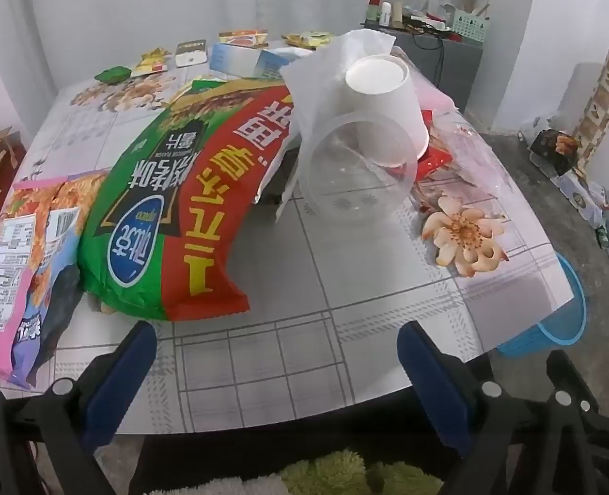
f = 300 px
Point to the white tissue. 317,78
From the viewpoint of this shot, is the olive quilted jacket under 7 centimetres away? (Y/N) Olive quilted jacket not visible.
How far do you reckon the big green-and-red chip bag at pixel 177,199 is from point 309,114, in centimeters? No need to be exact. Say it as you would aloud. Nine centimetres.
Locate a white paper cup with one point. 390,107
How far is the table at pixel 298,306 located from point 364,455, in centimeters? No need to be exact. Say it as you would aloud. Eleven centimetres.
For this image, determine the depth of point 224,177. [centimeters] No need to be exact. Say it as you would aloud. Fourteen centimetres.
What is the depth value of point 225,104, in centimeters? No need to be exact. Say it as you would aloud. Seventeen centimetres.
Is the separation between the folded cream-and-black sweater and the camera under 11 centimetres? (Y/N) Can't see any folded cream-and-black sweater.
